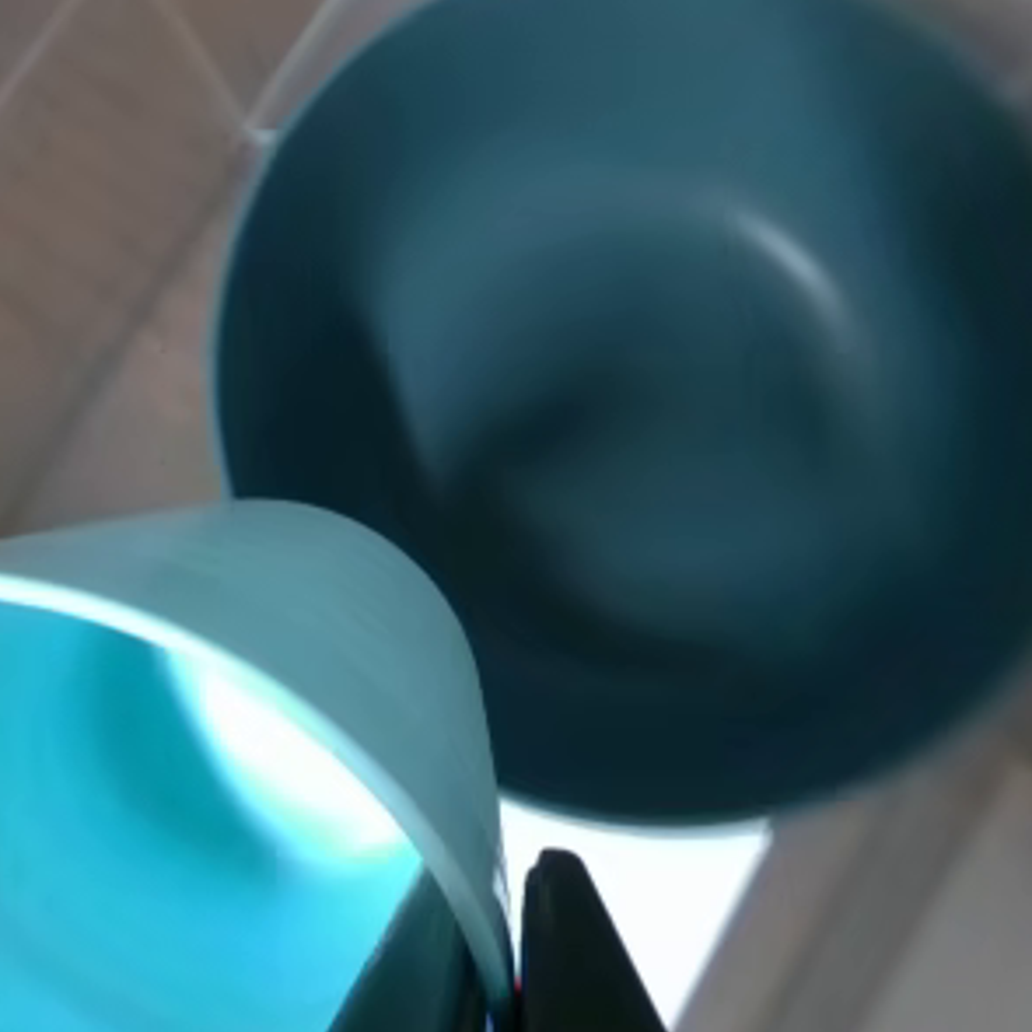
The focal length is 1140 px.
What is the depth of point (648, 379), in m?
0.277
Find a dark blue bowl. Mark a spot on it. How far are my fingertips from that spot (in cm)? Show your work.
Where the fingertips would meet: at (487, 947), depth ≈ 9.5 cm
Dark blue bowl: at (666, 323), depth ≈ 27.6 cm
Forward = object depth − fingertip depth = 27.6 − 9.5 = 18.1 cm
Right of the fingertips ≈ 4.3 cm
Down from the fingertips ≈ -8.5 cm
Straight-line distance = √(forward² + right² + down²) = √(18.1² + 4.3² + (-8.5)²) = 20.5 cm
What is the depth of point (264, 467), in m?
0.216
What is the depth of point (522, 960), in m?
0.073
